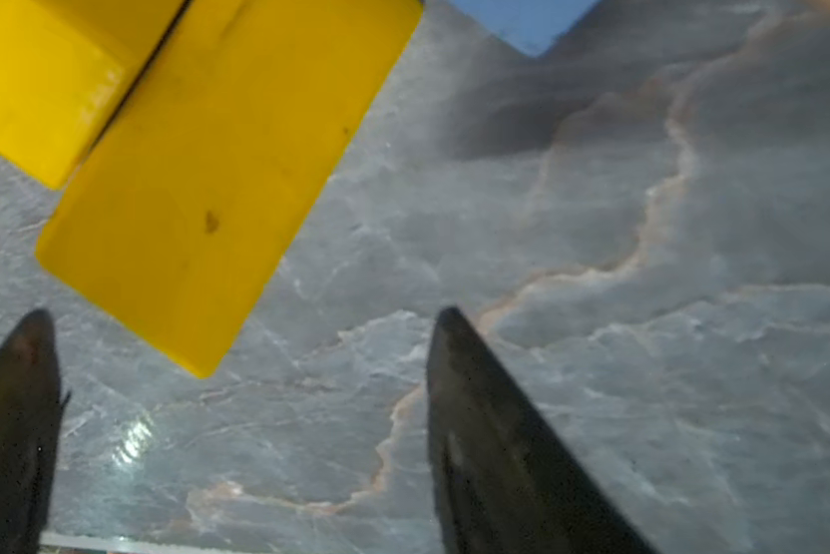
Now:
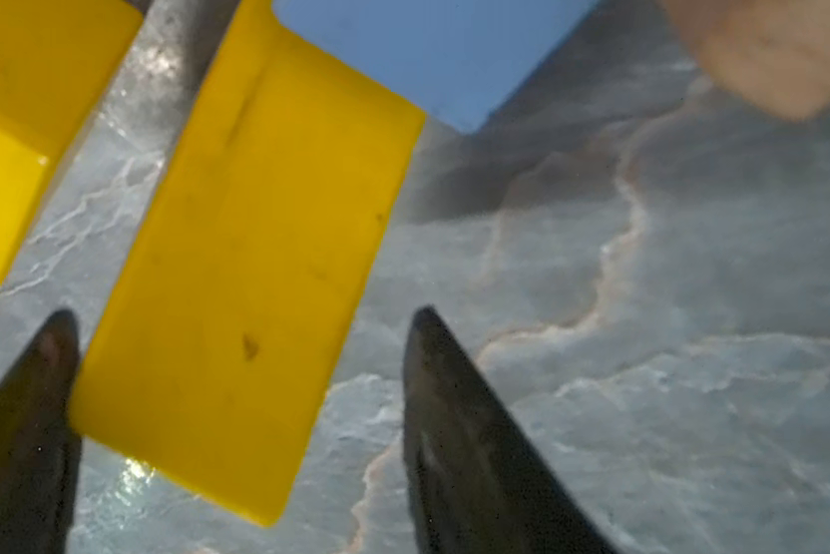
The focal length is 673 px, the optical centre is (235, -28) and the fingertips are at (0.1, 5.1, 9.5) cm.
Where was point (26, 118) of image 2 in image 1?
[109, 29]
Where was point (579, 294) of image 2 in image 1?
[620, 238]
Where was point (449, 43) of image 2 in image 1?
out of view
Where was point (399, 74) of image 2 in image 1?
out of view
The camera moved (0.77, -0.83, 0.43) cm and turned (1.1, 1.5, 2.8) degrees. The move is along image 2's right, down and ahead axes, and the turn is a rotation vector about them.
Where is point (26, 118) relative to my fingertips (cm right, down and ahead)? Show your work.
Match in image 1: (109, 29)
Lens distortion: small
Corrected for the turn = (109, 29) rotated by (-1.1, -1.5, -2.8) degrees = (94, 49)
Disparity in y = 49 − 118 = -69 px
Pixels from centre = 49 − (-28) = 77 px
Depth = (focal length × move down − pixels from centre × move ahead) ÷ disparity = (673 × (-0.83) − 77 × 0.43) ÷ (-69) = (-558.59 − 33.11) ÷ (-69) = -591.7 ÷ (-69) = 8.6 cm
Right of the camera ≈ -2.7 cm
Down from the camera ≈ 1.7 cm
Offset = (right, down, depth) − fingertips = (-2.7, 1.7, 8.6) − (0.1, 5.1, 9.5) = (-2.8, -3.4, -0.9) cm
Between the fingers? no
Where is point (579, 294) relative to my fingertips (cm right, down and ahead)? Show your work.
Match in image 1: (620, 238)
Lens distortion: small
Corrected for the turn = (620, 238) rotated by (-1.1, -1.5, -2.8) degrees = (612, 230)
Disparity in y = 230 − 294 = -64 px
Pixels from centre = 230 − (-28) = 258 px
Depth = (focal length × move down − pixels from centre × move ahead) ÷ disparity = (673 × (-0.83) − 258 × 0.43) ÷ (-64) = (-558.59 − 110.94) ÷ (-64) = -669.53 ÷ (-64) = 10.5 cm
Right of the camera ≈ 5.4 cm
Down from the camera ≈ 4.7 cm
Offset = (right, down, depth) − fingertips = (5.4, 4.7, 10.5) − (0.1, 5.1, 9.5) = (5.3, -0.4, 1.0) cm
Between the fingers? no
